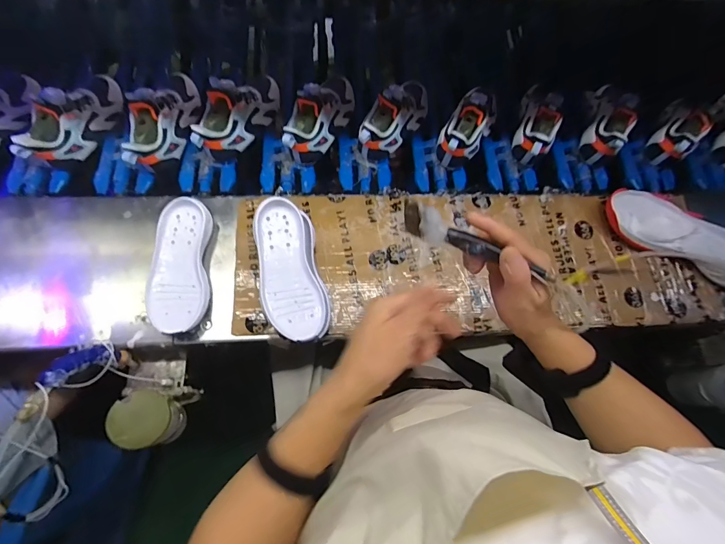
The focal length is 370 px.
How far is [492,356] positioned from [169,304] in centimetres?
48.0

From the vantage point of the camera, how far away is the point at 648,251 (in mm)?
555

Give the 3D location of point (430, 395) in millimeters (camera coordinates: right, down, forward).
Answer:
(73, 134, 396)

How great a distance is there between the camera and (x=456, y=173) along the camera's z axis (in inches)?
26.23

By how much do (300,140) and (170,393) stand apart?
0.434 meters

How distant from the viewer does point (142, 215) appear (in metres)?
0.570

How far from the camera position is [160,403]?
0.501 m

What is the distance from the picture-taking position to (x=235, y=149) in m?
0.613

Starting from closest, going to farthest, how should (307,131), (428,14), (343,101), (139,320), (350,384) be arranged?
(350,384), (139,320), (307,131), (343,101), (428,14)

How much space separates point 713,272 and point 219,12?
0.948 metres

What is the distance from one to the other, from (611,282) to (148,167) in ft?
2.515

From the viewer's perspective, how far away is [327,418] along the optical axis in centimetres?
33.9

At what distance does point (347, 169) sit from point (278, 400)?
413 mm

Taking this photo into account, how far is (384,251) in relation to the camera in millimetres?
579

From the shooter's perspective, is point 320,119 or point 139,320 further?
point 320,119

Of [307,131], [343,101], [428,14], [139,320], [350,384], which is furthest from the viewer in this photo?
[428,14]

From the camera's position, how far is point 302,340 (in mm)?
490

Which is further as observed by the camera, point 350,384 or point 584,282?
point 584,282

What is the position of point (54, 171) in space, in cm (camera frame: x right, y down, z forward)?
(-50.9, -16.5, 60.2)

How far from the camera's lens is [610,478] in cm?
21.5

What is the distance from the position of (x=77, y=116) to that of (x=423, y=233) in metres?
0.595

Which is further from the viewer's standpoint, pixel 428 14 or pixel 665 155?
pixel 428 14

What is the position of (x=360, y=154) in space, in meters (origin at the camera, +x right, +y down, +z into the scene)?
(-0.004, -0.211, 0.657)
